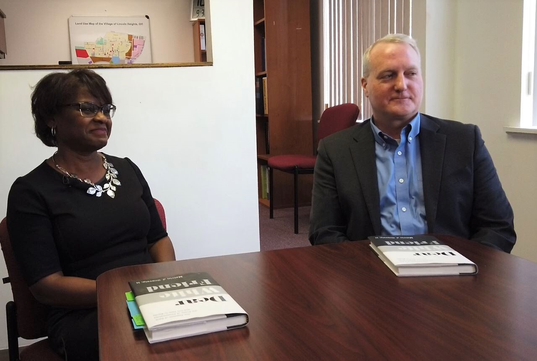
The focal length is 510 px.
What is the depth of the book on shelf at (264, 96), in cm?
518.8
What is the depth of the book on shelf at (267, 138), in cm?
550.4
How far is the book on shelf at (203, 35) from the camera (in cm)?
514.8
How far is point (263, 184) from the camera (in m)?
5.484
